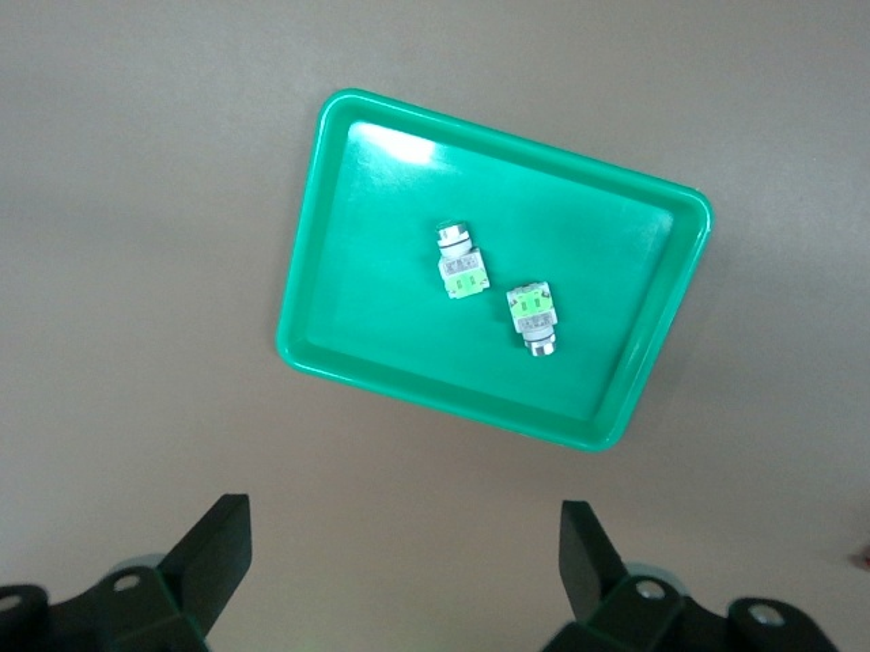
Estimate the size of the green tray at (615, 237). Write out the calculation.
Physical size ≈ 33.8 cm
Edges: (299, 221), (668, 329)
Size in the image = √((668 − 299)² + (329 − 221)²) = 384 px
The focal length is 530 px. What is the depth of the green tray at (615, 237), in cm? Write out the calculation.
Depth = focal length × physical size ÷ size in the image = 530 × 33.8 ÷ 384 = 46.7 cm
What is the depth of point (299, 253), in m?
0.468
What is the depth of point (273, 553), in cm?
59.5
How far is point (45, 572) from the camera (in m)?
0.620
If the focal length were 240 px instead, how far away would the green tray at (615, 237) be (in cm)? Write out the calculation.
Depth = focal length × physical size ÷ size in the image = 240 × 33.8 ÷ 384 = 21.1 cm
